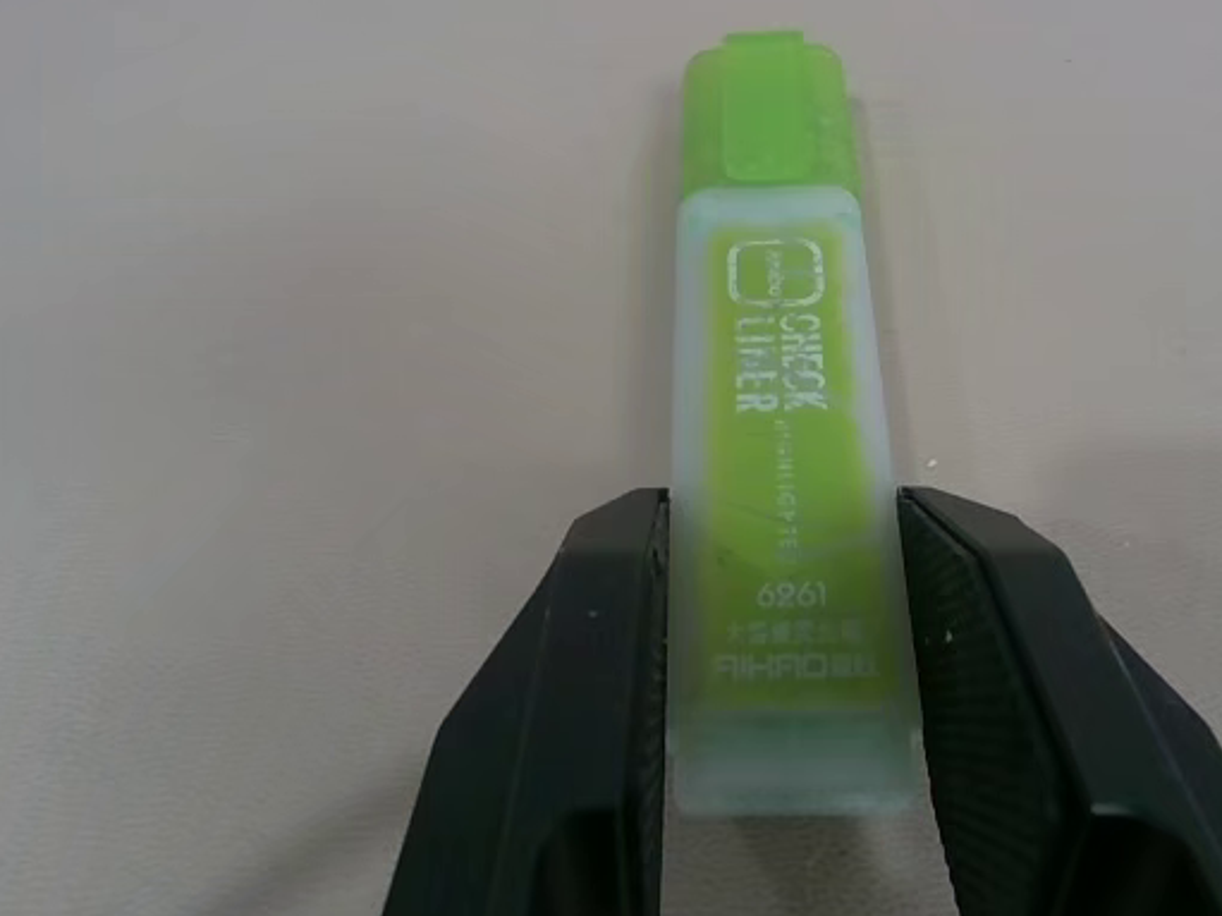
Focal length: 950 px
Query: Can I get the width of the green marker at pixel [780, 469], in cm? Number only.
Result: 2.3
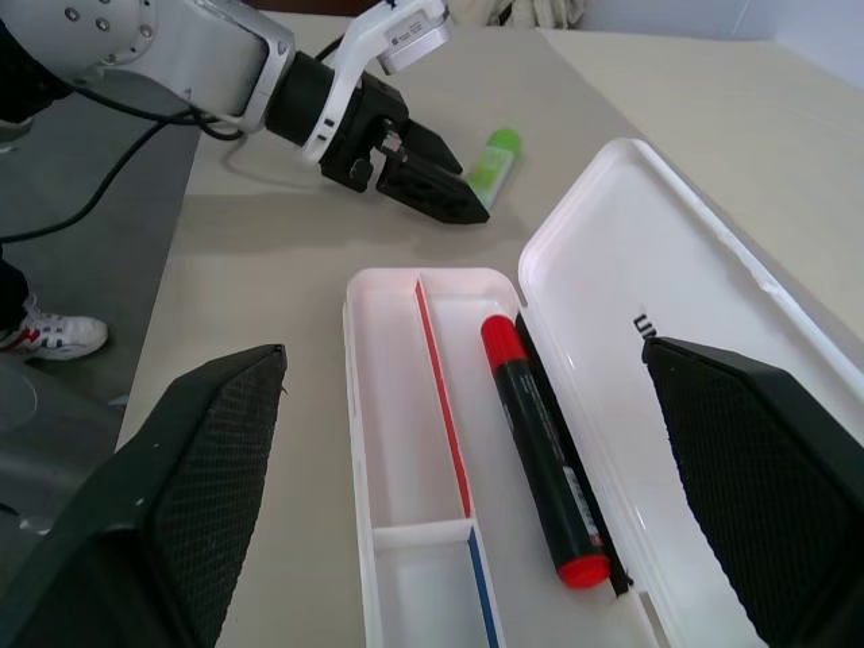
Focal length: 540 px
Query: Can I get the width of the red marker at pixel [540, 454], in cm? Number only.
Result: 1.6
